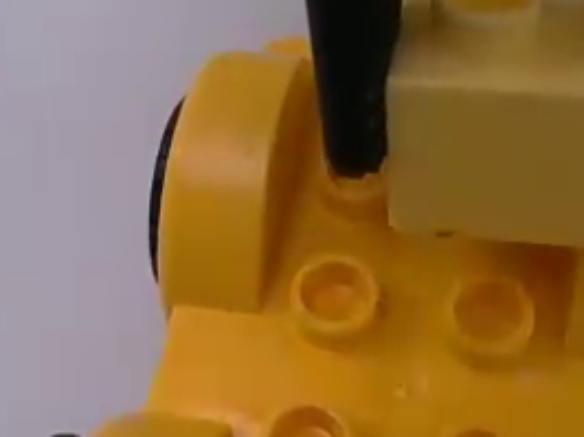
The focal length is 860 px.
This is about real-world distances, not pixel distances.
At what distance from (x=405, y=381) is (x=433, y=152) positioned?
0.087ft

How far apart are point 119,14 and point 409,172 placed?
0.302ft

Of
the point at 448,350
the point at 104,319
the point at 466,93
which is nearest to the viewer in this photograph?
the point at 466,93

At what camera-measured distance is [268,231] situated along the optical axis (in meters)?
0.095

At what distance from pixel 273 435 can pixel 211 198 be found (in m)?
0.025

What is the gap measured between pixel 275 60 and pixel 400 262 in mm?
28

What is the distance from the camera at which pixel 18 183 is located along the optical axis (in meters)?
0.139

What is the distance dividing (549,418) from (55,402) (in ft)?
0.220

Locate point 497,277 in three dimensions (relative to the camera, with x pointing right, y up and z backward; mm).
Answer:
(22, -6, -92)

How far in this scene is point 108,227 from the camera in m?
0.133

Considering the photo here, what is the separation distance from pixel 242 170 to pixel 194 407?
0.025 m

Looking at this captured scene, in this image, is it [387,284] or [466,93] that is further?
[387,284]

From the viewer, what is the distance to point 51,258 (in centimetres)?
13.1

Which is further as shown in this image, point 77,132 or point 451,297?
point 77,132

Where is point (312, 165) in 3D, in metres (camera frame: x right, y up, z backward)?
(0.003, 0.006, -0.102)

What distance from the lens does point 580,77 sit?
0.069m

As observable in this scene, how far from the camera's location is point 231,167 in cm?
9.2

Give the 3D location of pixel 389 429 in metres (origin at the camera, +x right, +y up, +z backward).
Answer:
(0.010, -0.021, -0.088)

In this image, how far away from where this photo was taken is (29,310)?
127mm

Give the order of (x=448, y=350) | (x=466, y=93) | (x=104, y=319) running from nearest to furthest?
1. (x=466, y=93)
2. (x=448, y=350)
3. (x=104, y=319)

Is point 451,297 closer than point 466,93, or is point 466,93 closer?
point 466,93

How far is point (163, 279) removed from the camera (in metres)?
0.098

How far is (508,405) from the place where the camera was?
0.088 meters
